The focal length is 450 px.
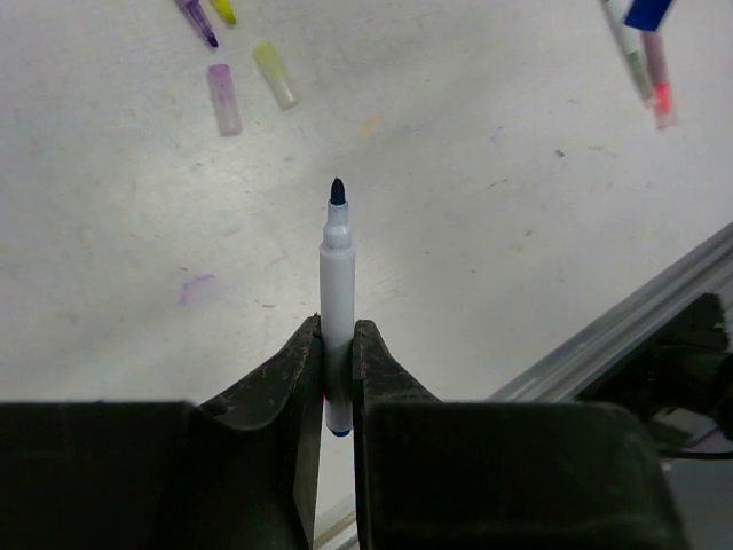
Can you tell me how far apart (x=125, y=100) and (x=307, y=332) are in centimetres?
21.1

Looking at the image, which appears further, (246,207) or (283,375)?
(246,207)

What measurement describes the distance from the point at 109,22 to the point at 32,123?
0.071 meters

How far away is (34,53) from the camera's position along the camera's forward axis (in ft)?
0.781

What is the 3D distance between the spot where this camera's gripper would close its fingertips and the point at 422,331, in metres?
0.200

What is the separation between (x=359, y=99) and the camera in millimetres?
307

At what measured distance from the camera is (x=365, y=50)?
0.306 meters

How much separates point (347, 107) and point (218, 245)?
12.7 cm

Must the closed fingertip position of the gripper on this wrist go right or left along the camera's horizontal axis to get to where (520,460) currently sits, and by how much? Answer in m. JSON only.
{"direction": "right", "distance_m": 0.017}

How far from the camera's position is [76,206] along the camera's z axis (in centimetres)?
25.1

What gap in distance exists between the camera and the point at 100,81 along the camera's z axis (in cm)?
25.0

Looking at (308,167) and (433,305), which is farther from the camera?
(433,305)

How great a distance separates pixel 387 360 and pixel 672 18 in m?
0.491

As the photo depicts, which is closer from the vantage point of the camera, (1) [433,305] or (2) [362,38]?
(2) [362,38]

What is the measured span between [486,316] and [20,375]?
31.3 cm

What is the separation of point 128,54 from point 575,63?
34.0 centimetres

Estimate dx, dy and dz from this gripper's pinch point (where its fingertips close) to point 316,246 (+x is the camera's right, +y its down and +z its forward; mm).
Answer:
(-23, -39, 155)

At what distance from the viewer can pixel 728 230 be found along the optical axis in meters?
0.470

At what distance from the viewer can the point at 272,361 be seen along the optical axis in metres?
0.104

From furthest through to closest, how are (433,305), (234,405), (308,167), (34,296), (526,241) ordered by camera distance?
(526,241) → (433,305) → (308,167) → (34,296) → (234,405)

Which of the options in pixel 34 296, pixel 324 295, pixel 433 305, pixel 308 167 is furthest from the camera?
pixel 433 305

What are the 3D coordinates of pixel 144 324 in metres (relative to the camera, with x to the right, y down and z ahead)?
(-0.128, 0.027, 0.269)

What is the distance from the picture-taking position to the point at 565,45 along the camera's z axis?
36.8cm

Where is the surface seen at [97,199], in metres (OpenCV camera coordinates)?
(-0.149, -0.045, 0.255)

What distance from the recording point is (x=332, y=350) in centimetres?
12.6

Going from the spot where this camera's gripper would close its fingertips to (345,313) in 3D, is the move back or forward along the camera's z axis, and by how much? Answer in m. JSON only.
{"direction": "back", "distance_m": 0.029}

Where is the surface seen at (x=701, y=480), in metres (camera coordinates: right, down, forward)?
(0.376, 0.220, 0.486)
